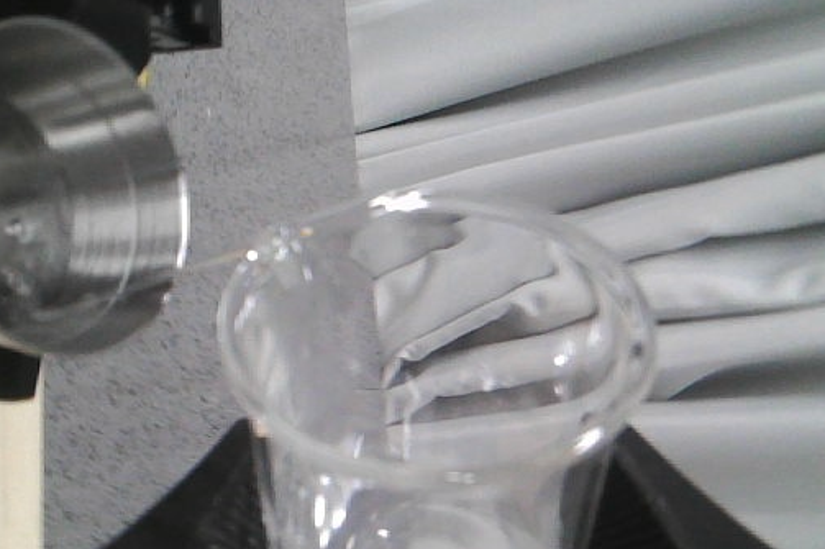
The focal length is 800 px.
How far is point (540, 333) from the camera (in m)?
0.16
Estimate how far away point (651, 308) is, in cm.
52.1
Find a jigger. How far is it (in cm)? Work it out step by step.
Pixel: (46, 238)
Edges: (46, 18), (46, 351)
Apparent size = 351 - 18 = 333 px
Real size ≈ 4.6 cm
Distance = focal length * real size / apparent size = 800 * 4.6 / 333 = 11.1 cm
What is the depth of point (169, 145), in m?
0.13
